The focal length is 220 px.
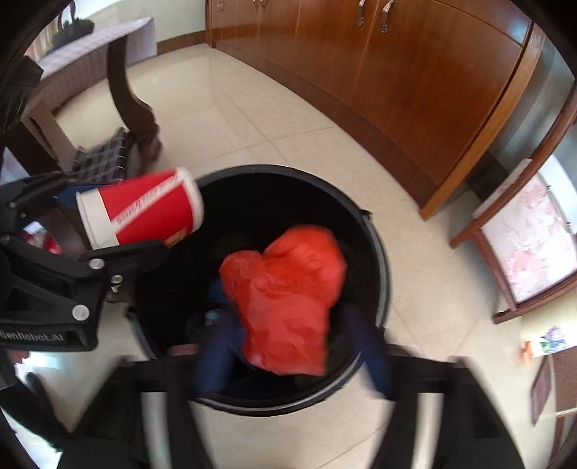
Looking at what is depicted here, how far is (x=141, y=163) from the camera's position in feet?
1.408

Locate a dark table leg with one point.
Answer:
[130,90]

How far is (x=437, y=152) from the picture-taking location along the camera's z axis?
0.414m

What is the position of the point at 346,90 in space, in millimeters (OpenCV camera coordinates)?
(177, -504, 558)

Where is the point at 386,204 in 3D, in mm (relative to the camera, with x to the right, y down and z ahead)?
(255, -118, 546)

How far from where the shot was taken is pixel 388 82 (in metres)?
0.418

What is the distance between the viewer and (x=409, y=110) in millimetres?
419

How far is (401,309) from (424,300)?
7.1 cm

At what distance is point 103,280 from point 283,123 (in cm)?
75.2

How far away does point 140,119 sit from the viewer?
1.419 ft

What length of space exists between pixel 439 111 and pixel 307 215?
1.400 feet

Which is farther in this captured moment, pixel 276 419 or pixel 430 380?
pixel 276 419

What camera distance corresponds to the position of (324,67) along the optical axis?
1.867 ft

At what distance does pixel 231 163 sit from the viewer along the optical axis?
0.563 m

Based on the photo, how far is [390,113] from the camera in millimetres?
476

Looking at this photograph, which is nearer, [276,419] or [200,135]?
[276,419]

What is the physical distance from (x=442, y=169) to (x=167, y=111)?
1.019 metres

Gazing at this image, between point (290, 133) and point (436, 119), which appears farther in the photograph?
point (290, 133)
